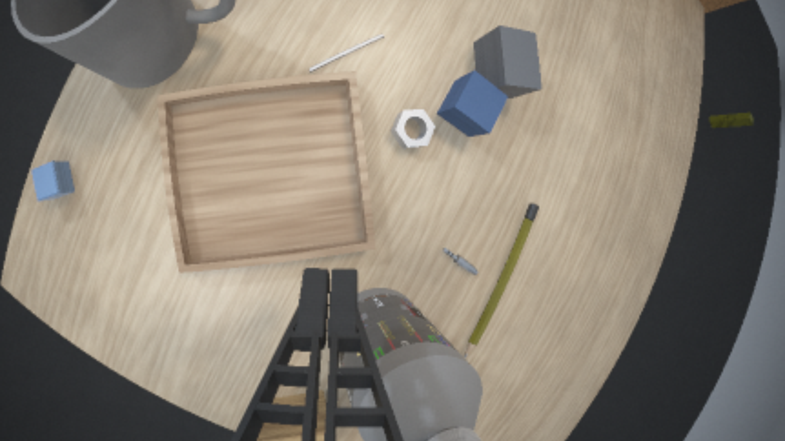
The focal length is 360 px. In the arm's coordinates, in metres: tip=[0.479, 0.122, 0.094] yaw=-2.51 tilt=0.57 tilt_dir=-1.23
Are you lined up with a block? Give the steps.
Block: at (472, 104)
Going straight down, the gripper lands at: (312, 227)
Error right in the image ≈ 0.106 m
Error up in the image ≈ 0.084 m
Image right, in the arm's axes = (cos(yaw), sin(yaw)) = (cos(-2.51), sin(-2.51)) = (-0.807, -0.590)
Image up, in the arm's axes = (-sin(yaw), cos(yaw)) = (0.590, -0.807)
Move = error right · image right + error up · image up = 0.106 · (-0.807, -0.590) + 0.084 · (0.590, -0.807) = (-0.036, -0.130) m
Goal = tip + move = (0.479, 0.122) + (-0.036, -0.130) = (0.443, -0.008) m
Distance to move = √((-0.036)² + (-0.130)²) = 0.135 m
Lined up (within 0.02 m)? 0.135 ≥ 0.02, so no
